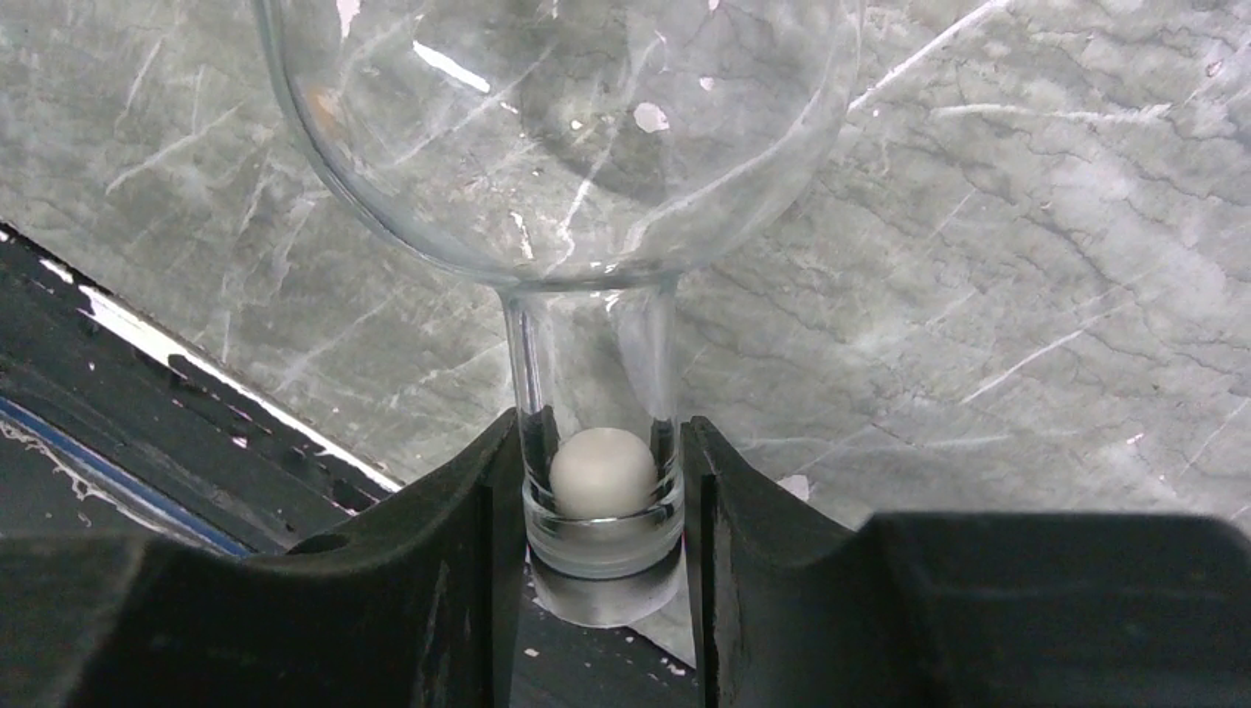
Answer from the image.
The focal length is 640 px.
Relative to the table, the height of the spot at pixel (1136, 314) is 0 inches.
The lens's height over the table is 6 inches.
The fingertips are 1 inch off the table.
